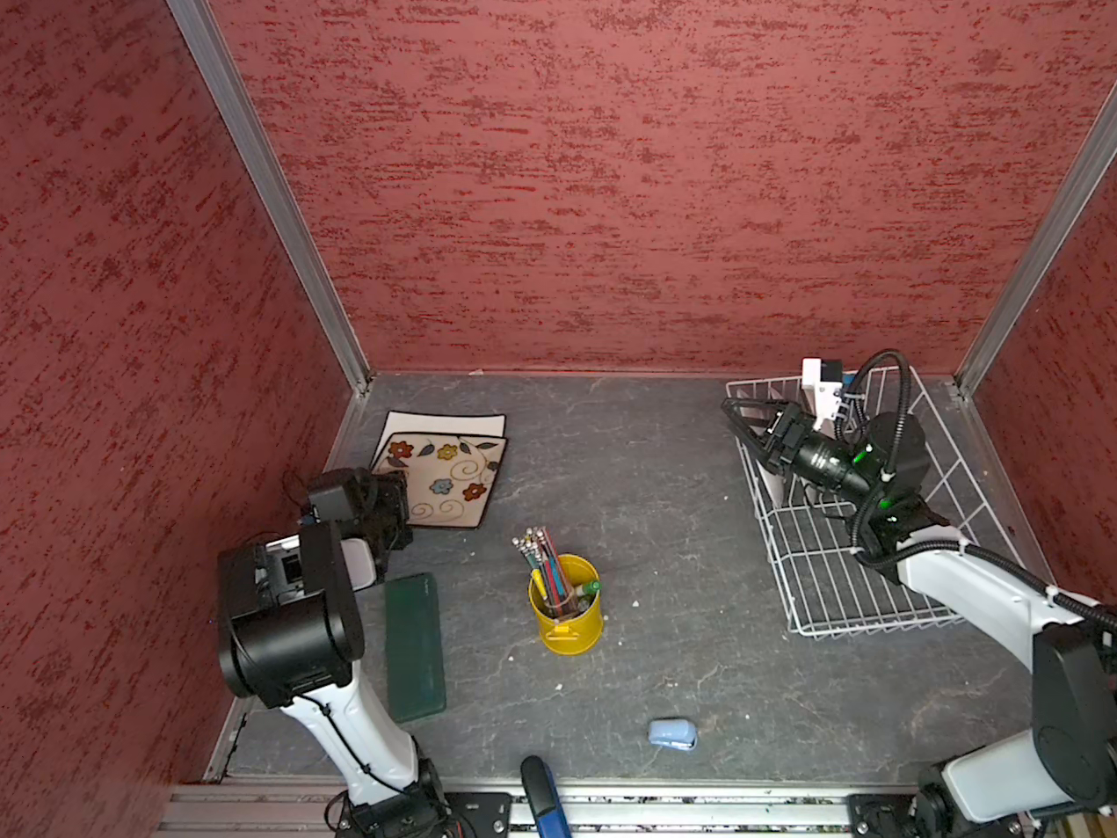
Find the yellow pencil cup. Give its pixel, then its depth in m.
(575, 634), 0.827 m
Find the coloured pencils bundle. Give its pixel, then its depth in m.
(559, 594), 0.842 m
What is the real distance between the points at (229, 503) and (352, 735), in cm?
47.6
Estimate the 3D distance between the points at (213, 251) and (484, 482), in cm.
49.0
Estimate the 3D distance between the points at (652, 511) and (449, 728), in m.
0.434
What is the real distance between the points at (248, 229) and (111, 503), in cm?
45.3
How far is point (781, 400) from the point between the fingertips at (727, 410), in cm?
8.8
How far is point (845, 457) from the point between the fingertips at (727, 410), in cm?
15.0
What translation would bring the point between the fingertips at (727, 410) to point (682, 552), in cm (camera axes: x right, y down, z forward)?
-4.0, 21.5, 21.8
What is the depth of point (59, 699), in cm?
61.7
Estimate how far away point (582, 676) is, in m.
0.874
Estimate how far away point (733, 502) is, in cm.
106.5
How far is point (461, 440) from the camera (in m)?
1.111
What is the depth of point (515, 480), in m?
1.091
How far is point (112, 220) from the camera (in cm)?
68.4
